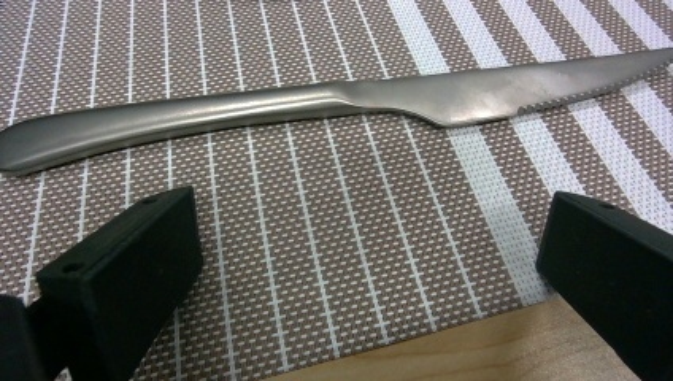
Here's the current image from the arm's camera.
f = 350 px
knife (x, y) - (318,102)
the spot at (565,229) z distance from camera - 76 millimetres
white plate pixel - white plate not visible
the spot at (300,135) camera distance - 112 millimetres
